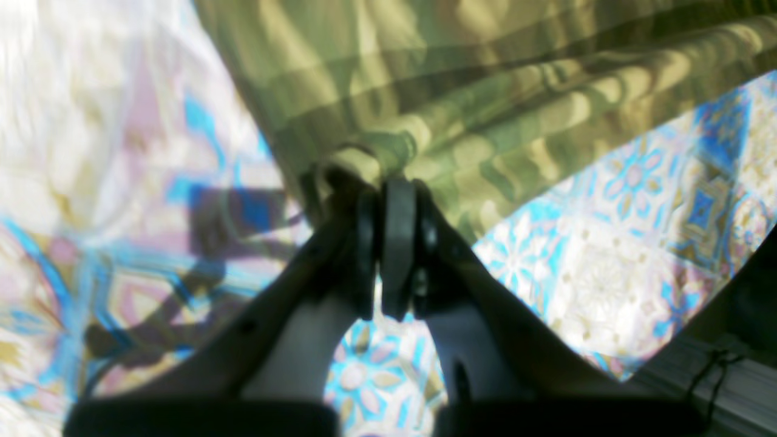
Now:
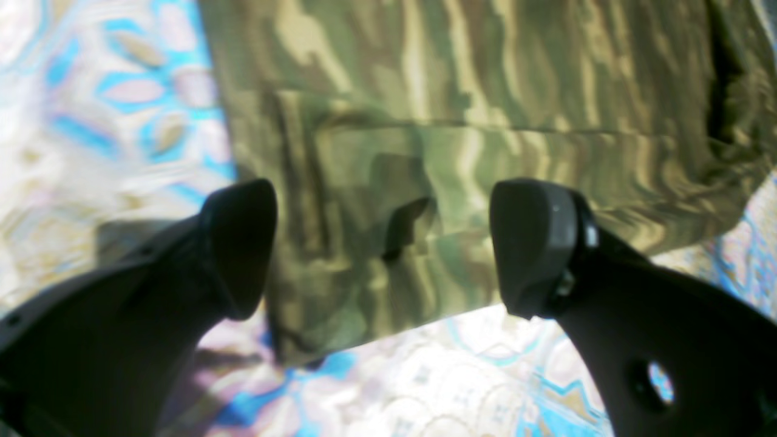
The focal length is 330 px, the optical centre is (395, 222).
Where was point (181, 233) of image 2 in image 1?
on the gripper
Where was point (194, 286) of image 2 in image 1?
on the gripper
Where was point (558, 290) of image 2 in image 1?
on the gripper
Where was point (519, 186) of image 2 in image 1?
on the gripper
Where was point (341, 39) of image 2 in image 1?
out of view
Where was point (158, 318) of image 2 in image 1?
on the gripper
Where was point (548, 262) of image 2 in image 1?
on the gripper
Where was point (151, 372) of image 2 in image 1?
on the gripper
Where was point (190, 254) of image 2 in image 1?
on the gripper
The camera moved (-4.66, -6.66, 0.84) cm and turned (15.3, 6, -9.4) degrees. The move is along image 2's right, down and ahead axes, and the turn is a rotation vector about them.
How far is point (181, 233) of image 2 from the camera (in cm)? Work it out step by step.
In image 1: it moves with the camera, so can't triangulate
Depth by eye ~ 7.0 cm
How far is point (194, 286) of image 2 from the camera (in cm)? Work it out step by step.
In image 1: it moves with the camera, so can't triangulate
Depth by eye ~ 7.2 cm
